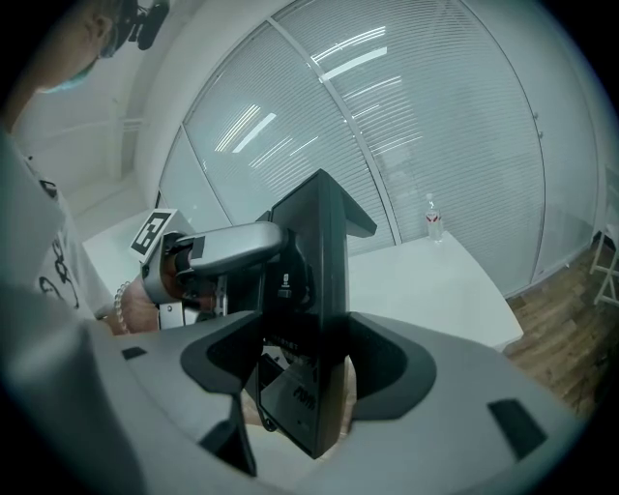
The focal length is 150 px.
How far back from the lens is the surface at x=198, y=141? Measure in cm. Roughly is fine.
It's roughly 88 cm from the lens.
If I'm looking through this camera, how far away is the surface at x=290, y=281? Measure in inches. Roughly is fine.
Close to 4 in.
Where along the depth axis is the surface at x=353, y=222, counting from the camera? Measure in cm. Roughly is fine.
Estimated at 14 cm.
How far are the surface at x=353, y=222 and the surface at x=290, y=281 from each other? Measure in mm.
Just about 81 mm.
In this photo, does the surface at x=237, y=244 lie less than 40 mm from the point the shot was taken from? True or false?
false
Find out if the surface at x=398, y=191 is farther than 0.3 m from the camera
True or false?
true
